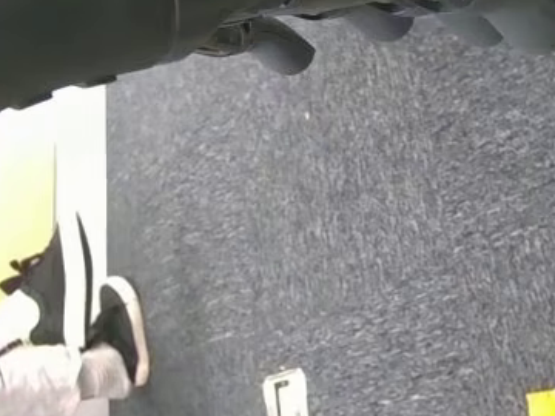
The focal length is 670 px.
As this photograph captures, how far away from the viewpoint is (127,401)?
189.0cm

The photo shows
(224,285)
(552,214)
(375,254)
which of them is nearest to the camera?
(552,214)

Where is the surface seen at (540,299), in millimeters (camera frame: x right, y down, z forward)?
(287, 100, 693)

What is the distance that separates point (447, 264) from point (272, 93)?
1.869 feet

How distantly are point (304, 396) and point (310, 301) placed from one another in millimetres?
161

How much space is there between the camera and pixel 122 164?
2009 mm

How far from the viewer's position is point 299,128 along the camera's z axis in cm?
116.9

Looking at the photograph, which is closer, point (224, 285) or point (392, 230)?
point (392, 230)

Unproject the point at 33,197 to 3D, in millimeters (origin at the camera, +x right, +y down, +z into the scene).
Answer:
(-741, -28, 2221)

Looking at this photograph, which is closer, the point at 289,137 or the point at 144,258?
the point at 289,137

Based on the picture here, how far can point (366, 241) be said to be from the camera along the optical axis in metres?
0.984

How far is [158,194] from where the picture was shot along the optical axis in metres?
1.745

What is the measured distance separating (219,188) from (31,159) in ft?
3.377

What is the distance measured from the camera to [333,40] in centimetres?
109.2

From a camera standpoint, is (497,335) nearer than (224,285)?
Yes

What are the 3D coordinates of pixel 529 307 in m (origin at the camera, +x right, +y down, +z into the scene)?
(0.279, 0.110, 0.704)

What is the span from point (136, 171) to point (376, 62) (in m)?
1.053

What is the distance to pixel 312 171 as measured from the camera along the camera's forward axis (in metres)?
1.127

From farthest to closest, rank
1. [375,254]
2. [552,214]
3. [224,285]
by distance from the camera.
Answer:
1. [224,285]
2. [375,254]
3. [552,214]

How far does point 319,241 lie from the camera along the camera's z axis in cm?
109.0

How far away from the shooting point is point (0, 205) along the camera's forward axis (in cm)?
216.5

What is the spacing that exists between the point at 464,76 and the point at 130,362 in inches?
51.92

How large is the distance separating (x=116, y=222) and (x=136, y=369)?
0.446 m
